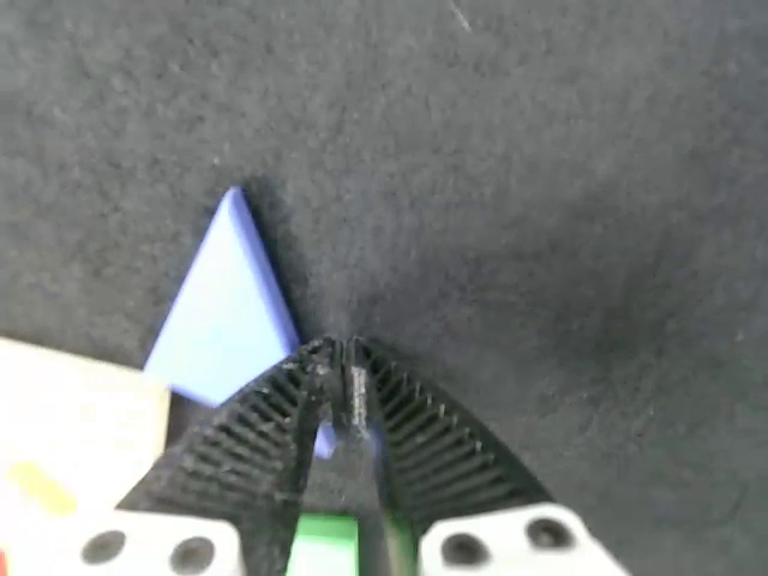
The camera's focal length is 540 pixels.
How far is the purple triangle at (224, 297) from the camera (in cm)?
11.7
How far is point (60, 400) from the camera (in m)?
0.13
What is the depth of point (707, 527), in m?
0.15
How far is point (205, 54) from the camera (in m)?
0.10
